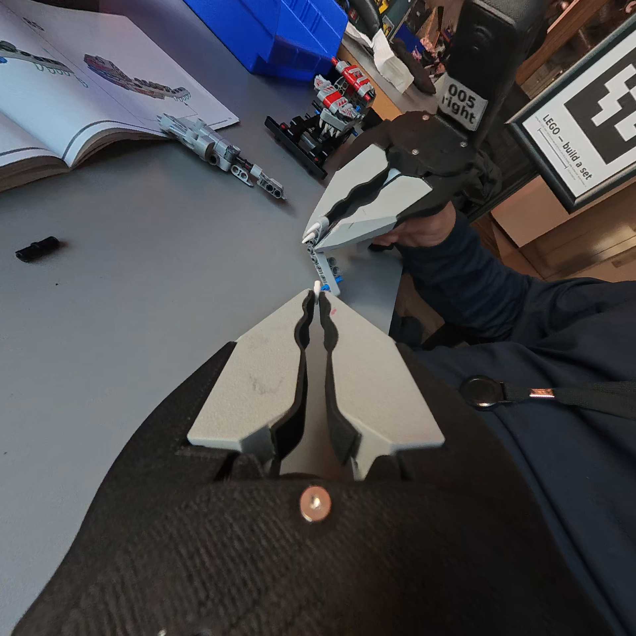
Tell me the distance from the viewpoint to point (x=295, y=510). In cm, please.
Around 4.9cm.
With point (x=370, y=318) as zero, what's the depth of point (x=482, y=322) in cm?
Around 12.4cm.
From the camera, how far is point (x=178, y=242) in cm?
Around 17.1cm.
distance point (x=178, y=242) and point (x=244, y=24)
In cm, please.
Around 34.3cm.
So is point (x=528, y=480) further from the camera than 10cm, would you say?
Yes.
